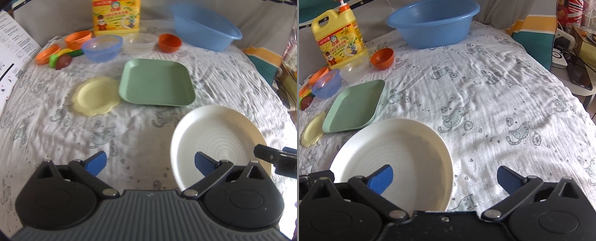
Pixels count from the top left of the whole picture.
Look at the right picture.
Of pixel <442, 85> and pixel <396, 142>, the camera is farther from pixel <442, 85>.
The camera sees the plate located at <392, 155> at a depth of 0.215 metres.
In terms of distance to the camera, between pixel <452, 154> and pixel <402, 60> the larger belongs to pixel <402, 60>.
